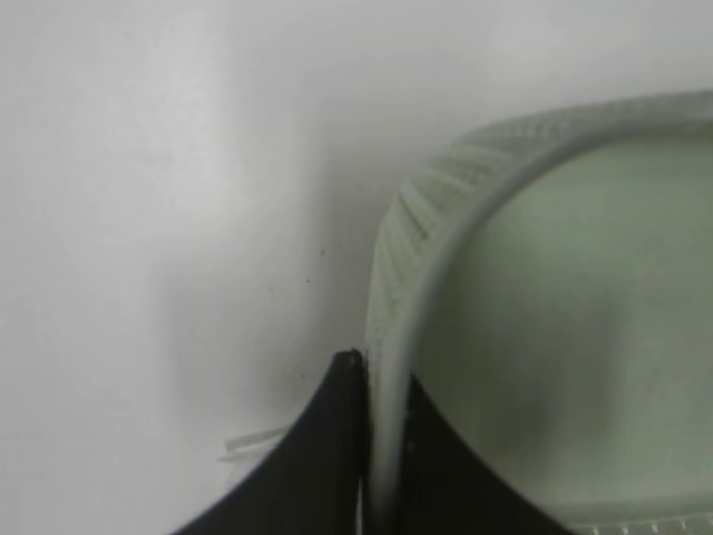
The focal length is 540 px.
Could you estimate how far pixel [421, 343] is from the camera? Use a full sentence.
From the lens, pixel [421, 343] is about 6.3 in away.
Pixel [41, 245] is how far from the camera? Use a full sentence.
The camera is separated from pixel [41, 245] by 7.0 in.
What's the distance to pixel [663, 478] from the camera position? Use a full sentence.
Pixel [663, 478] appears at a camera distance of 7.3 in.
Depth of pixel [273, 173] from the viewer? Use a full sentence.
Relative to the camera, pixel [273, 173] sits at a depth of 7.1 in.
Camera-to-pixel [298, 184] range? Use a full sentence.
The depth of pixel [298, 184] is 7.2 in.
